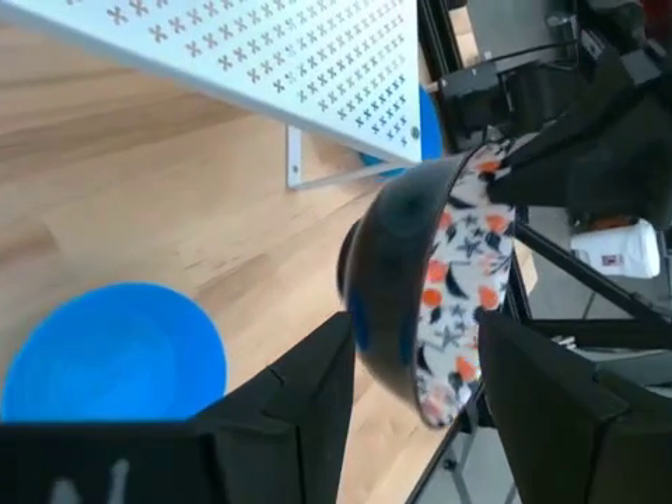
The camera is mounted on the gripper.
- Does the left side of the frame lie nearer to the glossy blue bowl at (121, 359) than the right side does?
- yes
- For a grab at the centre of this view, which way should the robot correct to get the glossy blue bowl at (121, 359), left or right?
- left
